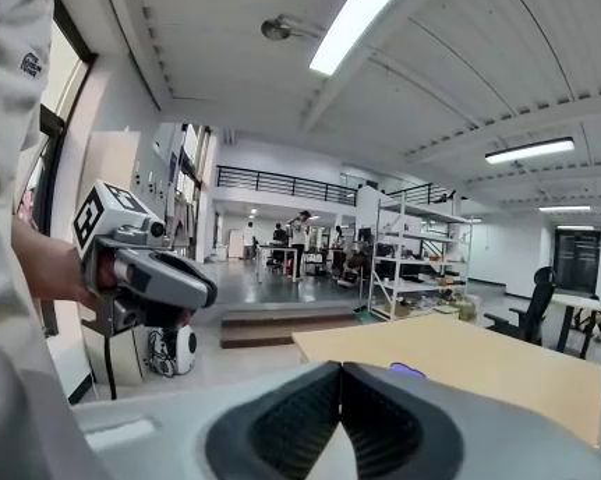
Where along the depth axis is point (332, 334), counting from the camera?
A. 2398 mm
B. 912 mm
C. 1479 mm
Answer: B.
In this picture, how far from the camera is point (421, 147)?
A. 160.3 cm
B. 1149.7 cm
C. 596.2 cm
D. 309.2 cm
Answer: D.
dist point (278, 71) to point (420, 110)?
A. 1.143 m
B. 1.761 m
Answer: B.
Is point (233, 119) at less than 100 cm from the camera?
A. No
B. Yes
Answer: A.
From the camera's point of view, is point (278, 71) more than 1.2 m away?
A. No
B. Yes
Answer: B.
